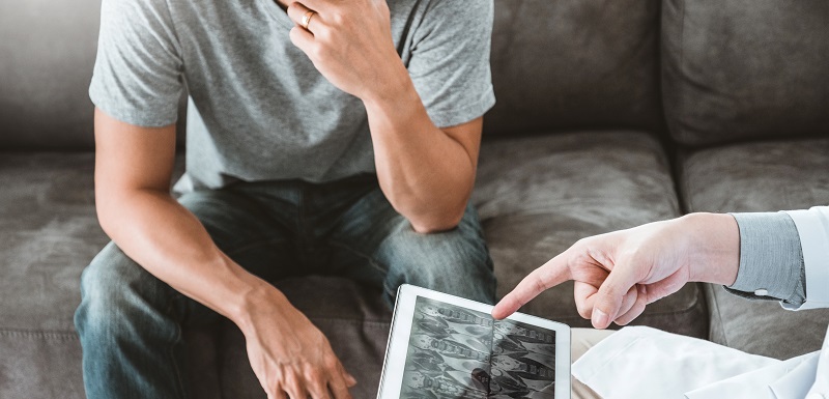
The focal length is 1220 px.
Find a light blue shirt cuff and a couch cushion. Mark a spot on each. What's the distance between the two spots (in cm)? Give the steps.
Light blue shirt cuff: pixel (770, 259), depth ≈ 117.9 cm
Couch cushion: pixel (577, 208), depth ≈ 161.8 cm
Difference across the image ≈ 13.5 cm
Depth difference = 161.8 - 117.9 = 43.9 cm
Distance = √(difference across the image² + depth difference²) = √(13.5² + 43.9²) = 45.9 cm
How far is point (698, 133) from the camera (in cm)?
179.6
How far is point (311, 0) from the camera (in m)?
1.304
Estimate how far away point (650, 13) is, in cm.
177.1
